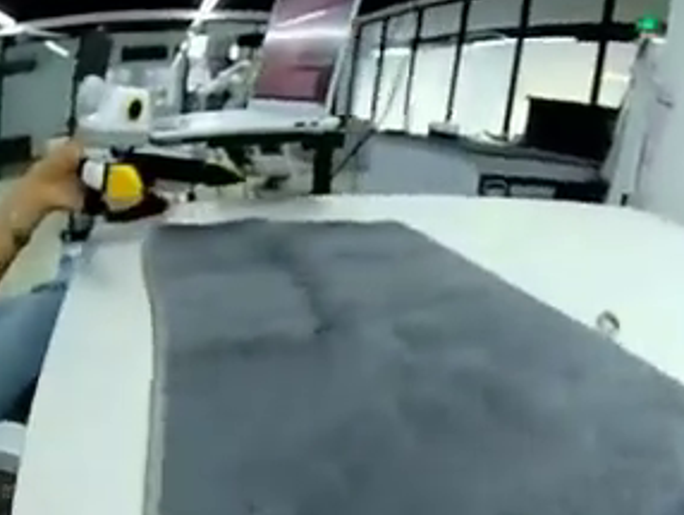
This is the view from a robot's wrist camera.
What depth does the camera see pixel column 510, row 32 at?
456 centimeters
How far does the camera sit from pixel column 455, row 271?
49 centimeters
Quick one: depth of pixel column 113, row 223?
66 centimeters
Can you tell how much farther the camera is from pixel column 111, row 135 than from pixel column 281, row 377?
19 centimeters
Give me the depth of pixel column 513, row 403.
26 centimeters
